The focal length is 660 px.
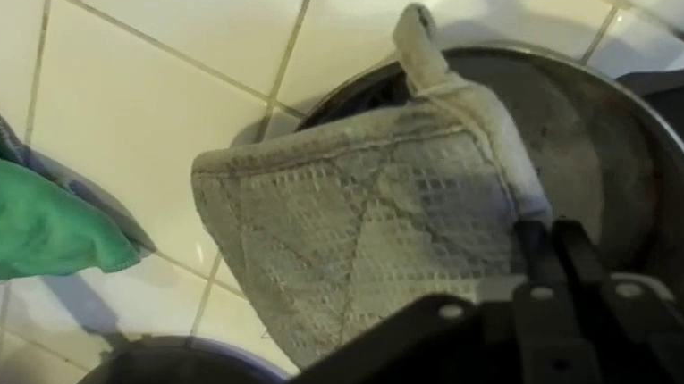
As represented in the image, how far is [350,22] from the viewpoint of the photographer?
0.911 feet

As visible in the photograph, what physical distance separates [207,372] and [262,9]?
0.196 metres

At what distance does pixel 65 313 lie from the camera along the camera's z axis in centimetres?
41.6

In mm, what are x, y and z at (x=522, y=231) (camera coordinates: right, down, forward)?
(44, 10, 155)

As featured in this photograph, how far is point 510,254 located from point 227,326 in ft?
0.797

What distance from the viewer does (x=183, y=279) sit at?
37.2cm

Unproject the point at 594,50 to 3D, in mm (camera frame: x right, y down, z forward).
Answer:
(100, -56, 249)

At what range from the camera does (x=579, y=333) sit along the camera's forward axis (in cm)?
10.4

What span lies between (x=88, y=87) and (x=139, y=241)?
0.086 m

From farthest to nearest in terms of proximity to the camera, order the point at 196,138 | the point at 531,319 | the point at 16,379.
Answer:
the point at 16,379, the point at 196,138, the point at 531,319

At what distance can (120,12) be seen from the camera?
31.1 cm

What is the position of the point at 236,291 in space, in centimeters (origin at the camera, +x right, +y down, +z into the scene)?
(-5.5, 5.3, 36.3)

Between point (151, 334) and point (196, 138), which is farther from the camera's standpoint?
point (151, 334)

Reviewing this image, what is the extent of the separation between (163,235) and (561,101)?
0.724ft

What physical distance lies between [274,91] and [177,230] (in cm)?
10.2

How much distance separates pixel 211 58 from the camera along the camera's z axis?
306 millimetres

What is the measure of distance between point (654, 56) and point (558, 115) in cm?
4.4

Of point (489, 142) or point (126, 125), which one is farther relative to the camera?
point (126, 125)

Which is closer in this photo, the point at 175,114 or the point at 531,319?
the point at 531,319

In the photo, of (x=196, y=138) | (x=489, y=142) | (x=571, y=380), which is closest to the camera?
(x=571, y=380)

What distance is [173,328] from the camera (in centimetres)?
39.2

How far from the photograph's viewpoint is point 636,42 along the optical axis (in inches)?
9.53

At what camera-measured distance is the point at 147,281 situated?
381 millimetres
